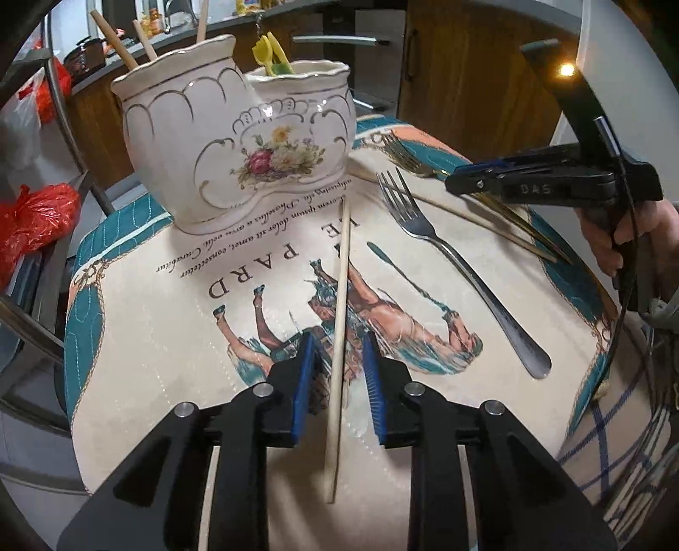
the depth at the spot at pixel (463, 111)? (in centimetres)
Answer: About 43.4 centimetres
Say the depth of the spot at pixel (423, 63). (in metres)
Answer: About 0.429 metres
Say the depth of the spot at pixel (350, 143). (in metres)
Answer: About 0.183 metres
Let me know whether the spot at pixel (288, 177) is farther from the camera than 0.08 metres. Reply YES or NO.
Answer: YES
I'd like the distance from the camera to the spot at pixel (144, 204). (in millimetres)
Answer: About 198 millimetres
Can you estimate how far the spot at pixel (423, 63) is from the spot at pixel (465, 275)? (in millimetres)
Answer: About 583 millimetres
